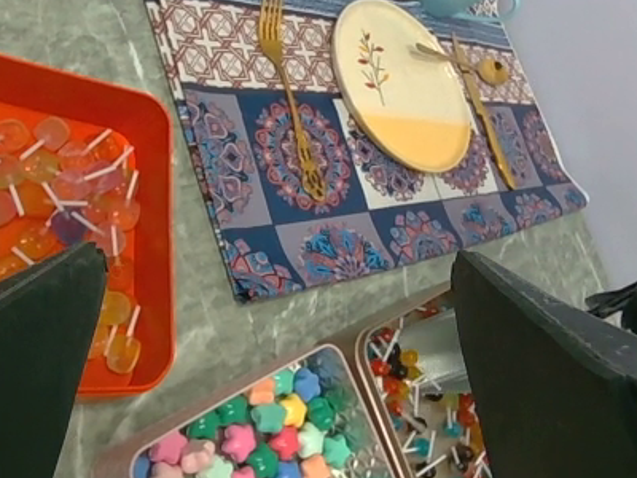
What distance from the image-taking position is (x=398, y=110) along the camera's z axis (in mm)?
651

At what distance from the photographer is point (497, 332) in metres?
0.117

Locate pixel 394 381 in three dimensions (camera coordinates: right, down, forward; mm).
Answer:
(62, 116, 524)

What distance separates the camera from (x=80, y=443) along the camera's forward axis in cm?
36.2

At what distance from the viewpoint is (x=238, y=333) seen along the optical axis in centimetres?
45.3

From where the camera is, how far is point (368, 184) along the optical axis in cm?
59.4

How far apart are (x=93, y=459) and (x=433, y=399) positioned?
0.300 meters

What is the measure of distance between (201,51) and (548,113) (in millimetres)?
622

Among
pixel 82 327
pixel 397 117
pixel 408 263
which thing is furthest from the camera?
pixel 397 117

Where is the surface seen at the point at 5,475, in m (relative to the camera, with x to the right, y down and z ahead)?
(-0.051, 0.039, 0.104)

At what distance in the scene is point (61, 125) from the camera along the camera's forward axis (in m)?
0.397

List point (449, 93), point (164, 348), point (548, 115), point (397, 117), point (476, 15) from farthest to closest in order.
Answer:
1. point (548, 115)
2. point (476, 15)
3. point (449, 93)
4. point (397, 117)
5. point (164, 348)

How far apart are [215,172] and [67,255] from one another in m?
0.351

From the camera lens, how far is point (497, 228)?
2.325ft

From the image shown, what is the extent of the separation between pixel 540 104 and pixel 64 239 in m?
0.775

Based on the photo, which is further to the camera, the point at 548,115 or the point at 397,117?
the point at 548,115

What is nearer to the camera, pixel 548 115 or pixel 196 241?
pixel 196 241

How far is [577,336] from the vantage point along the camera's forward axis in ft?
0.309

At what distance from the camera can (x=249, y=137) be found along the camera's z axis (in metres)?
0.512

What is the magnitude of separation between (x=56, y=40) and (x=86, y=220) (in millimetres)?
139

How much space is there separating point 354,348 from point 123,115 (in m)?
0.229

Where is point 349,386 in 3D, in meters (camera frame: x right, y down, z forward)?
(0.022, 0.103, 0.450)
